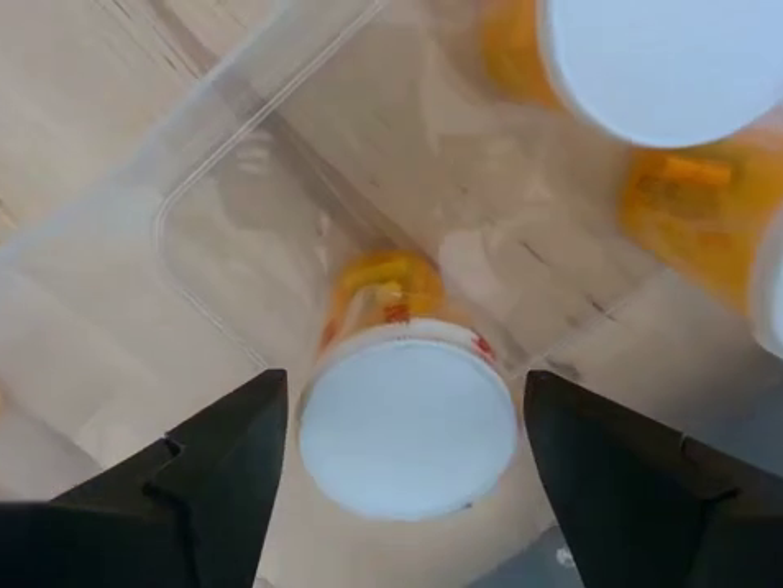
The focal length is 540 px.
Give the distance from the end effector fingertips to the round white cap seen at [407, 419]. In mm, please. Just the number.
7
